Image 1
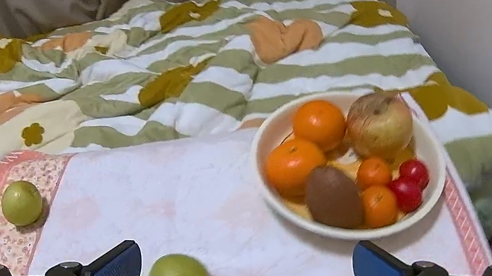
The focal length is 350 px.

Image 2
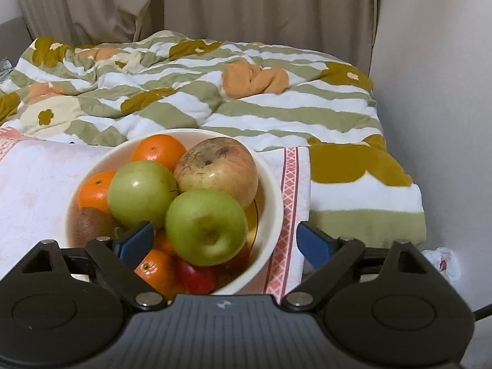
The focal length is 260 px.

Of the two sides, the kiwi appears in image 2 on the left.
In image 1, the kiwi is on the right.
